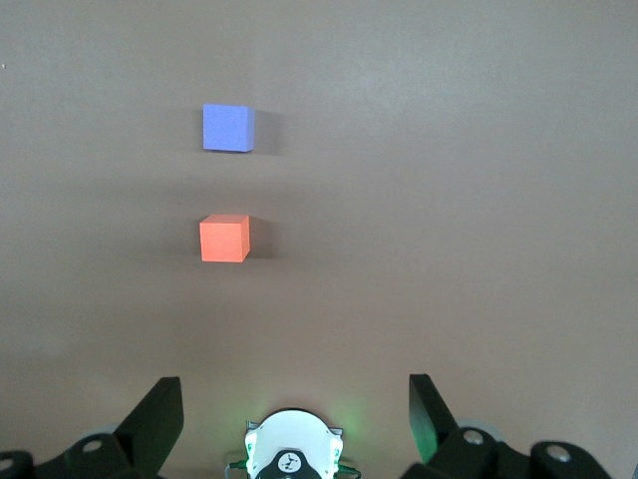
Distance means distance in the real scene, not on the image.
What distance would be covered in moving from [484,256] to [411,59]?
332 mm

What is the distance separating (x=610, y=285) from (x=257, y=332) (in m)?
0.61

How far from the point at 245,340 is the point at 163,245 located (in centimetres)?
21.9

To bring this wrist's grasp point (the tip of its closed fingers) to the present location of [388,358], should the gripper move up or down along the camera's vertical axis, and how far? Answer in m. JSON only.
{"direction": "down", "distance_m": 0.154}

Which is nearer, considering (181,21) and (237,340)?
(181,21)

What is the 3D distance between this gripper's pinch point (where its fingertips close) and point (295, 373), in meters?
0.58

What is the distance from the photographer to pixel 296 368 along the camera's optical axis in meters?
0.71

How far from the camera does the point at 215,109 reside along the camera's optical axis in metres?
0.52

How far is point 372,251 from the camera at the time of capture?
64.0cm

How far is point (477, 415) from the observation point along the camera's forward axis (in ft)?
2.40

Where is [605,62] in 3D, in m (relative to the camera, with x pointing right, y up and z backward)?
(0.408, 0.257, -0.549)

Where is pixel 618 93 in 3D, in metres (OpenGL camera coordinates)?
(0.436, 0.217, -0.561)

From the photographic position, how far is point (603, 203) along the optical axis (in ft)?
1.99

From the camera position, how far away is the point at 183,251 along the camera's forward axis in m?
0.65

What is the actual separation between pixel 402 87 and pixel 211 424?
699 mm

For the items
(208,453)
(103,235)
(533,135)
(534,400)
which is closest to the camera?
(533,135)

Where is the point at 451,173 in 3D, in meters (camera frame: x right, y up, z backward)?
(0.202, 0.106, -0.600)

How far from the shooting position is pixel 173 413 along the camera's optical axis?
143 mm

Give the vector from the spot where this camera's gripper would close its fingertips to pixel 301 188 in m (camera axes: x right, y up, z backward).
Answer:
(-0.021, 0.143, -0.448)

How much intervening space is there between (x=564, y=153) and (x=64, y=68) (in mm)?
764

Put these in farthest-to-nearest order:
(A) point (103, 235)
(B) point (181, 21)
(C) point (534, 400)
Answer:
(C) point (534, 400) > (A) point (103, 235) > (B) point (181, 21)

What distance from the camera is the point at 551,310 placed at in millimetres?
664

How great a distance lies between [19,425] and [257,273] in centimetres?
59.0

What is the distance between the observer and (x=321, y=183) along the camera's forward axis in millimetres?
609

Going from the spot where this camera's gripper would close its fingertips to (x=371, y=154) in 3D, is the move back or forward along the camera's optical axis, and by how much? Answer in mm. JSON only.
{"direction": "forward", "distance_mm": 430}

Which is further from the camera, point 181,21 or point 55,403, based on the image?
point 55,403

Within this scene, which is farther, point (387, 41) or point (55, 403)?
point (55, 403)
